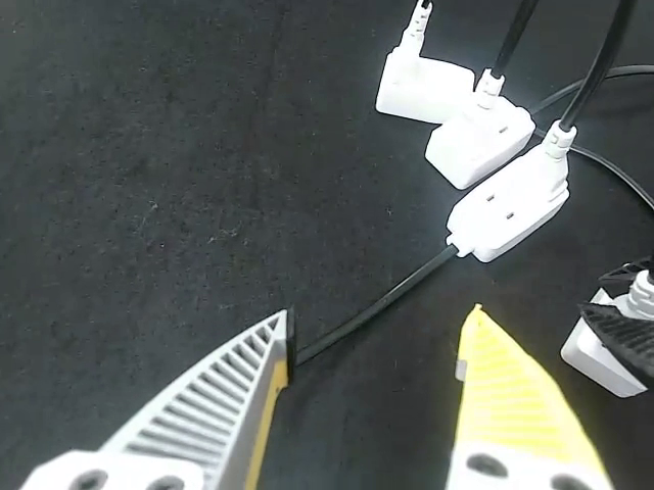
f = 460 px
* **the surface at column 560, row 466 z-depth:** 2.9 inches.
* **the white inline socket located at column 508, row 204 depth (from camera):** 8.1 inches.
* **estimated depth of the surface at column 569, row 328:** 7.9 inches.
